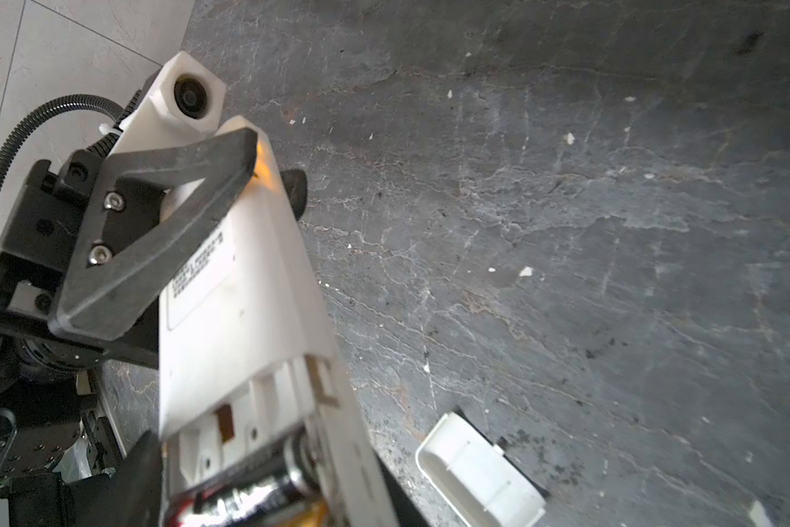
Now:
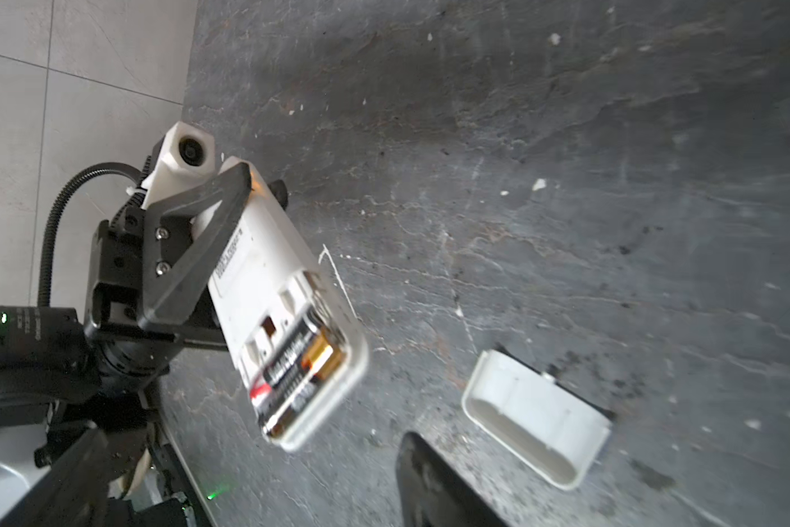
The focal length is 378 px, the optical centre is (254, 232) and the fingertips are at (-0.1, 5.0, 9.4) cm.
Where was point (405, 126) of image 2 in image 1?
[407, 174]
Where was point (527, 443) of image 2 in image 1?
[466, 501]
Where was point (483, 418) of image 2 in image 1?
[430, 470]
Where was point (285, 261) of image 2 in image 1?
[278, 321]
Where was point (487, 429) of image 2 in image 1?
[432, 480]
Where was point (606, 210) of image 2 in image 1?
[581, 314]
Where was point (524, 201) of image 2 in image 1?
[508, 283]
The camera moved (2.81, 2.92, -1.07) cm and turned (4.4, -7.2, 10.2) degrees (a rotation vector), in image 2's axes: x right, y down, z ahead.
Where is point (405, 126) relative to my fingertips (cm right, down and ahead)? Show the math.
Match in image 1: (407, 174)
Lens distortion: small
With the camera's turn undone = (407, 174) rotated by (-4.4, 7.2, -10.2) degrees = (452, 169)
Disparity in x = 452 - 405 = 47 px
Pixels from centre = 452 - 254 = 198 px
Depth = (focal length * move right - pixels from centre * move ahead) / disparity = (378 * 2.81 - 198 * (-1.07)) / 47 = (1062.18 - (-211.86)) / 47 = 1274.04 / 47 = 27.1 cm
Right of the camera ~ 10.9 cm
Down from the camera ~ -7.2 cm
From the fingertips = (right, down, depth) - fingertips = (10.9, -7.2, 27.1) - (-0.1, 5.0, 9.4) = (11.0, -12.2, 17.7) cm
Is that point where the fingertips would close? no
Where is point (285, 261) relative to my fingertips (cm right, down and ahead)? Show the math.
Match in image 1: (278, 321)
Lens distortion: small
With the camera's turn undone = (278, 321) rotated by (-4.4, 7.2, -10.2) degrees = (346, 344)
Disparity in y = 344 - 261 = 83 px
Pixels from centre = 344 - 232 = 112 px
Depth = (focal length * move down - pixels from centre * move ahead) / disparity = (378 * 2.92 - 112 * (-1.07)) / 83 = (1103.76 - (-119.84)) / 83 = 1223.6 / 83 = 14.7 cm
Right of the camera = (x - centre x) * depth / focal length = (285 - 254) * 14.7 / 378 = 1.2 cm
Down from the camera = (y - centre y) * depth / focal length = (261 - 232) * 14.7 / 378 = 1.1 cm
From the fingertips = (right, down, depth) - fingertips = (1.2, 1.1, 14.7) - (-0.1, 5.0, 9.4) = (1.3, -3.9, 5.3) cm
Is that point where the fingertips would close? no
